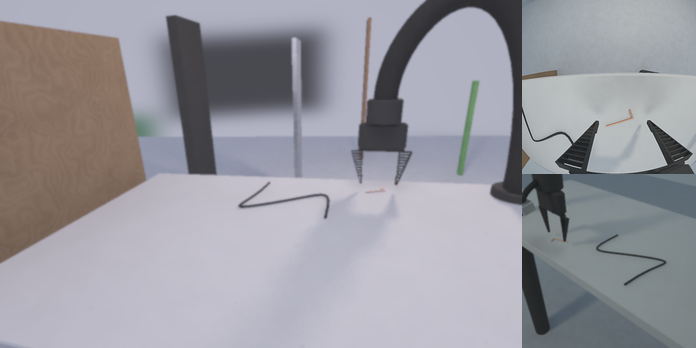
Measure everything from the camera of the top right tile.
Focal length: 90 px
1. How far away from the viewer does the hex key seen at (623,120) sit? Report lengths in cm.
That's 14.0 centimeters.
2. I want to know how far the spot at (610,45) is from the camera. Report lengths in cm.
It's about 83.5 centimeters away.
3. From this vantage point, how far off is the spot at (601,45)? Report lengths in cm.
Maybe 84.3 centimeters.
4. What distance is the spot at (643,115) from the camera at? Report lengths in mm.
Depth: 138 millimeters.
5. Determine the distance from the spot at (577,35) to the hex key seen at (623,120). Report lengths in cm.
Looks like 100.9 centimeters.
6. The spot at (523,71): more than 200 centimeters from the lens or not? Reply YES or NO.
NO
